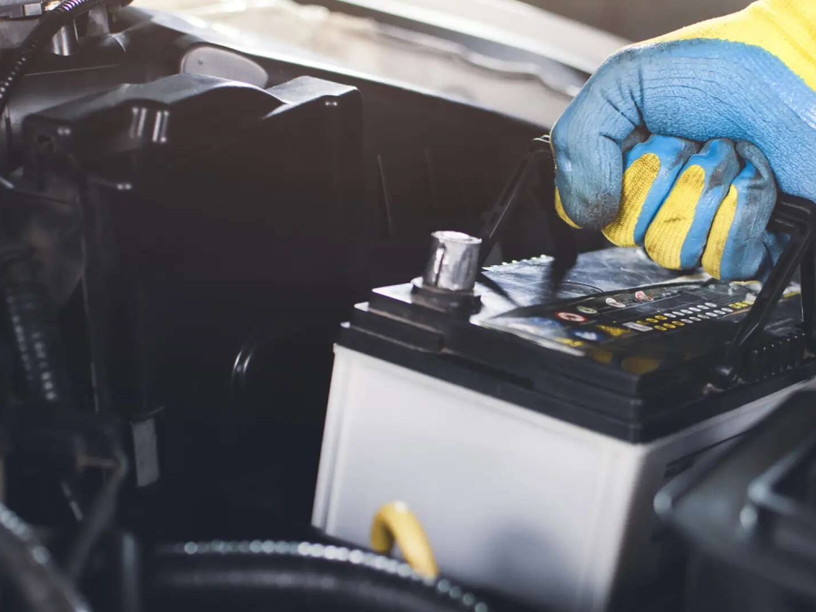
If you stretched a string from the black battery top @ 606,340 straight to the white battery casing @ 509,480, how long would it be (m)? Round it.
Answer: 0.07 m
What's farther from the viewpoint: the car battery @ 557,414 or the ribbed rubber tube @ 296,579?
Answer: the car battery
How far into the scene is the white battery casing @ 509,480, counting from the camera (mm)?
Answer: 566 mm
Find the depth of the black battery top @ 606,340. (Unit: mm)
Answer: 585 mm
